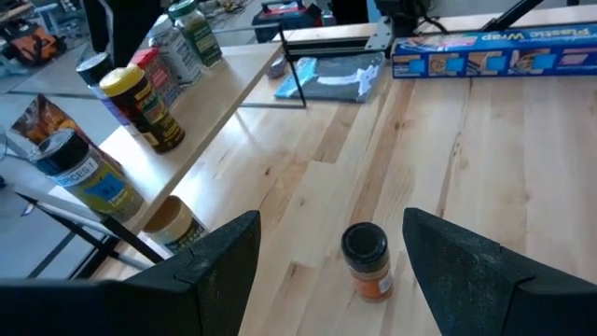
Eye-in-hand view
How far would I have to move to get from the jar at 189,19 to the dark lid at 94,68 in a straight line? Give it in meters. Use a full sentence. From the jar at 189,19 to the dark lid at 94,68 it is 0.177 m.
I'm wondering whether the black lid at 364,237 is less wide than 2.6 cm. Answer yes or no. No
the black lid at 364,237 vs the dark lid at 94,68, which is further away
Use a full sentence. In terms of distance to the camera, between the black lid at 364,237 and the dark lid at 94,68 the larger belongs to the dark lid.
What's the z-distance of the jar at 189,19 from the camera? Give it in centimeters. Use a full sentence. The z-distance from the camera to the jar at 189,19 is 48.6 cm.
